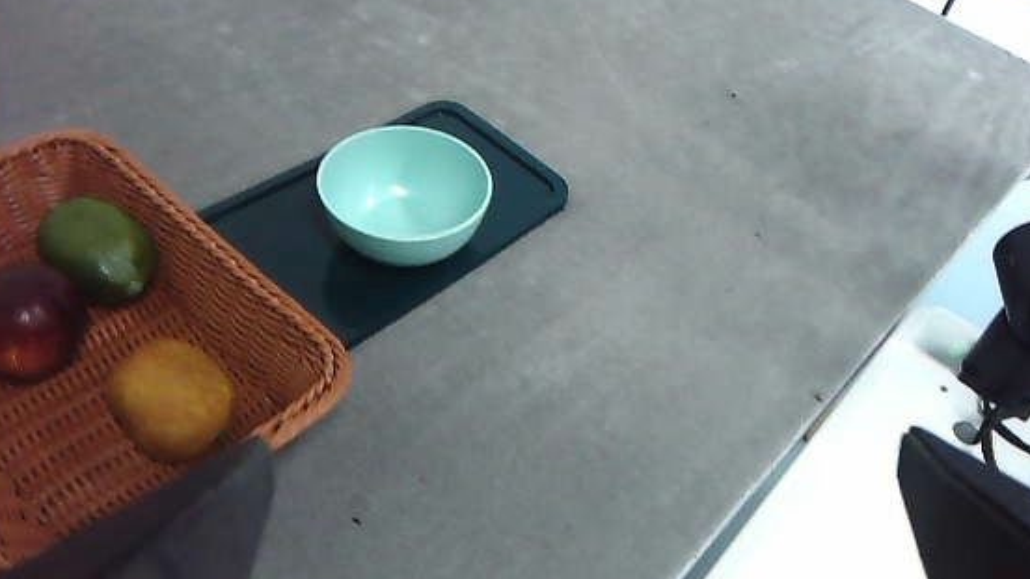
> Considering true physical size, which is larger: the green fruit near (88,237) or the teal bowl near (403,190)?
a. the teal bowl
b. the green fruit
a.
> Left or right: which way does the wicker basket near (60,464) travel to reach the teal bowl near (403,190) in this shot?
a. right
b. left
a.
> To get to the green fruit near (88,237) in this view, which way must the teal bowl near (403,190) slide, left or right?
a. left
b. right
a.
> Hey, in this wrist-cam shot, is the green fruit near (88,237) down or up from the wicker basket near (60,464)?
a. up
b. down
a.
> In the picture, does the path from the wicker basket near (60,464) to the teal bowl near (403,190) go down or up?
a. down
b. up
b.
